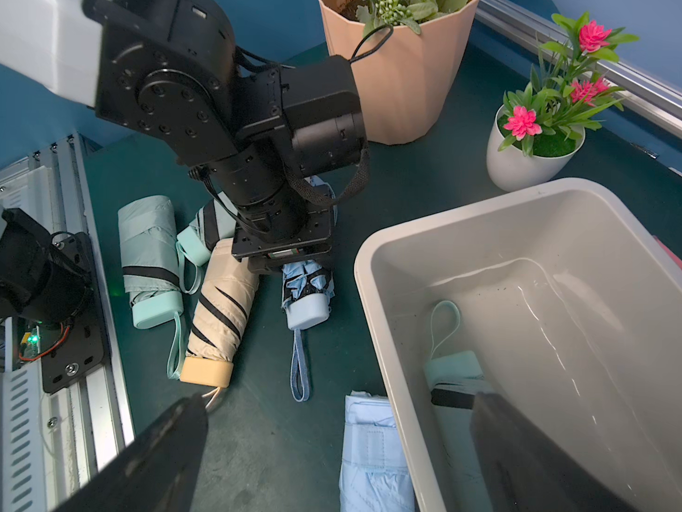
Next, the distance between the storage box at [467, 210] and the blue umbrella at [306, 305].
18.4 centimetres

Next, the distance between the spot at pixel [36, 185] and the spot at pixel [314, 140].
57.4 centimetres

Next, the distance between the spot at pixel [451, 348] and the spot at pixel [238, 234].
25.5 centimetres

Next, the distance between the spot at pixel [3, 288] and the spot at pixel [187, 392].
19.5 centimetres

distance camera the storage box at [467, 210]
26.5 centimetres

I want to know how far the blue umbrella at [306, 305] is from the camera.
34.2 centimetres

